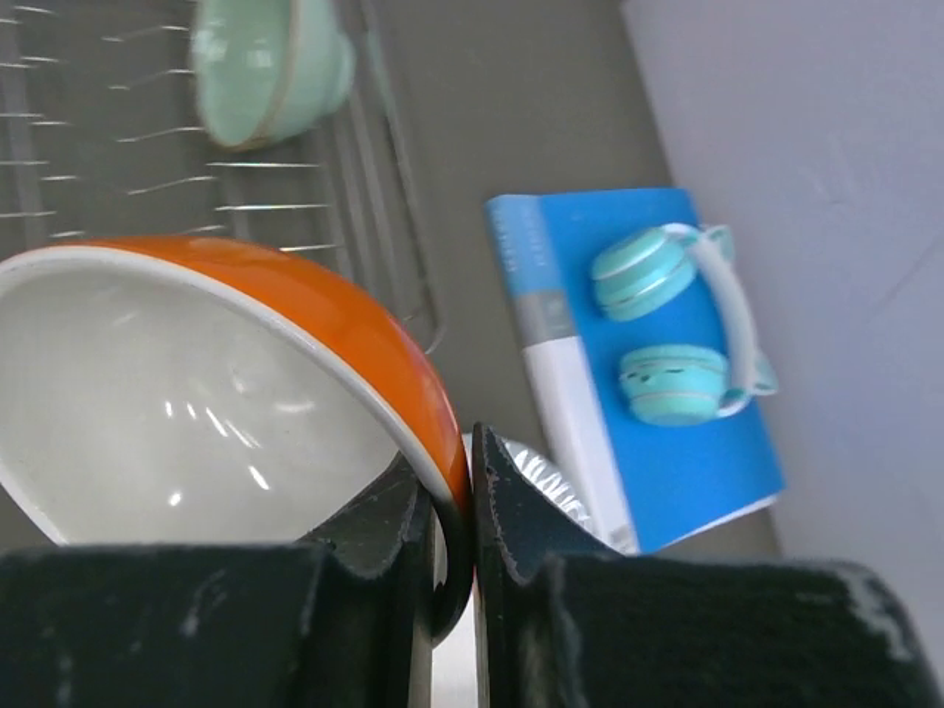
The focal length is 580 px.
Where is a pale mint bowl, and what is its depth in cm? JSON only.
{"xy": [270, 59], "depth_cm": 32.6}
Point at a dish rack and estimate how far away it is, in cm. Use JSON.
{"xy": [106, 151], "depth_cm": 36.4}
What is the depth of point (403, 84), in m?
0.476
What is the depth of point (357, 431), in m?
0.154
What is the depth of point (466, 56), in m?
0.512
